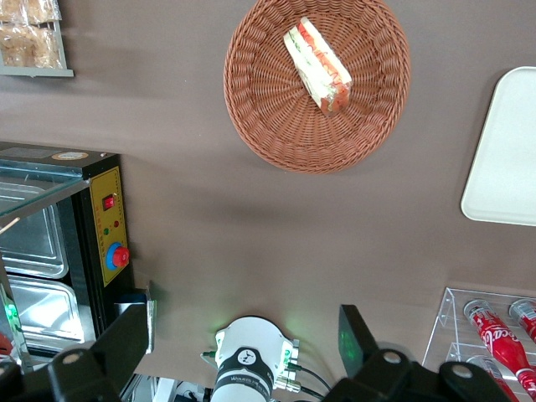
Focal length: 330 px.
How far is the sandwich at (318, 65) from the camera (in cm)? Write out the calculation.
Physical size: about 5.7 cm
Edge pixels: (301, 78), (334, 54)
Apparent size = sqrt((334 - 301)^2 + (78 - 54)^2) = 41 px
Depth = focal length * physical size / apparent size = 330 * 5.7 / 41 = 45.9 cm
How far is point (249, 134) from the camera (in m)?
0.566
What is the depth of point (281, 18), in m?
0.517
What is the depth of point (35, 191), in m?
0.544
